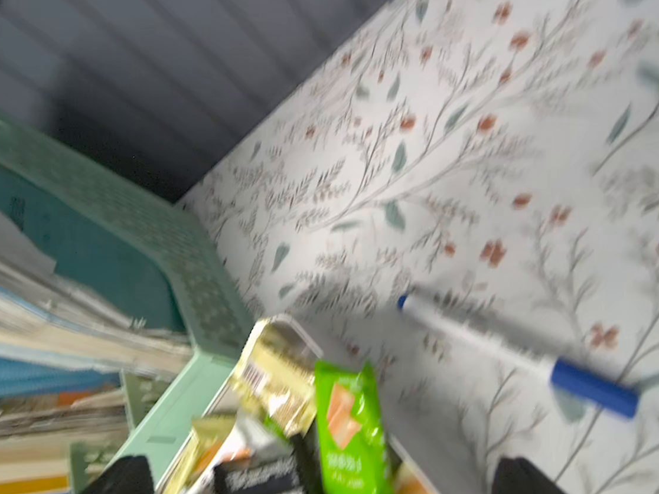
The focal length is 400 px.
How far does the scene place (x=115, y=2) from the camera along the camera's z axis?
43.4 centimetres

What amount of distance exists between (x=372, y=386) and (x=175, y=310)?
7.08 inches

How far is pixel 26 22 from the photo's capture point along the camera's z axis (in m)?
0.429

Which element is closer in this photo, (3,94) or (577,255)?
(577,255)

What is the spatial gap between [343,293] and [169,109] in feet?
1.181

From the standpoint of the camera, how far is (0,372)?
0.264 meters

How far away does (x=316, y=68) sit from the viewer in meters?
0.532

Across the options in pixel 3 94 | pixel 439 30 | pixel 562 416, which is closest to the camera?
pixel 562 416

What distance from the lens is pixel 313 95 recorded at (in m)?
0.485

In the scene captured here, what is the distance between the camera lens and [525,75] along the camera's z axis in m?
0.316

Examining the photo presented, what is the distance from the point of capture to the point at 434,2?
0.416 metres

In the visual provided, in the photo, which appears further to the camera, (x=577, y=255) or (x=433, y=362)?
(x=433, y=362)

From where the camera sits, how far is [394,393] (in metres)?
0.281

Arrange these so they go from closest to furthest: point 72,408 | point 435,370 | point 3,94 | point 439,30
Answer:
point 435,370 < point 72,408 < point 439,30 < point 3,94

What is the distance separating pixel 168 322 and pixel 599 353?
0.282 meters

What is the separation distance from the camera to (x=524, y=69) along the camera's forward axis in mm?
320

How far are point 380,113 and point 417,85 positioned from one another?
0.042 meters

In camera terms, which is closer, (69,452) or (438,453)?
(438,453)

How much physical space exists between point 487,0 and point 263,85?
28.5 cm

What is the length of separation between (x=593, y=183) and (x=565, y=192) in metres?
0.016

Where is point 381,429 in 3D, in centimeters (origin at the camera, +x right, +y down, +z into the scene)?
(2.7, 9.1, 21.1)

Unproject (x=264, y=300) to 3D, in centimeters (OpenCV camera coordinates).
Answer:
(-6.7, 5.0, 40.0)

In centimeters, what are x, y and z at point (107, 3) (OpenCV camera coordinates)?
(-24.3, -24.8, 43.3)
